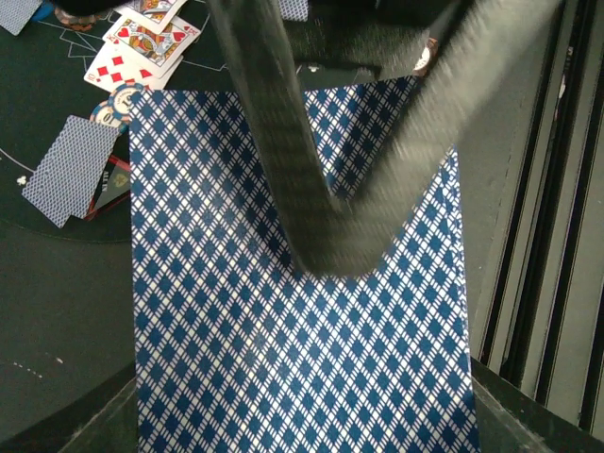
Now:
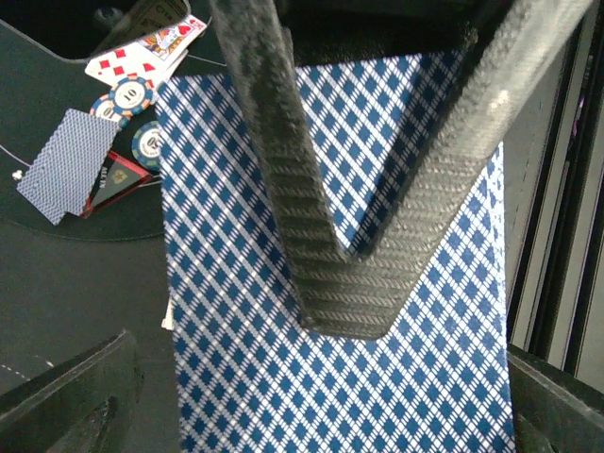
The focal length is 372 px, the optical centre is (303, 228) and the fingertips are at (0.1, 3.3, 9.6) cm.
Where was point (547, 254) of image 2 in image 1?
[530, 244]
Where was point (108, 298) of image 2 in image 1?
[114, 297]
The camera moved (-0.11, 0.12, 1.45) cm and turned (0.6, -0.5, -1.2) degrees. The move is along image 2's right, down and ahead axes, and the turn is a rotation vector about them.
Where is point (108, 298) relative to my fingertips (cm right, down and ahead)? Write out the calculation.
Match in image 1: (114, 297)
Lens distortion: small
Without the rotation = (114, 297) rotated by (-0.6, 0.5, 1.2) degrees = (116, 297)
Disparity in x = 116 - 108 = 8 px, too small to triangulate
Depth by eye ≈ 29.7 cm
Right of the camera ≈ -15.8 cm
Down from the camera ≈ 5.7 cm
Offset = (right, down, depth) - fingertips = (-15.8, 5.7, 29.7) - (0.1, 3.3, 9.6) = (-15.9, 2.4, 20.1) cm
Is that point where the fingertips would close? no
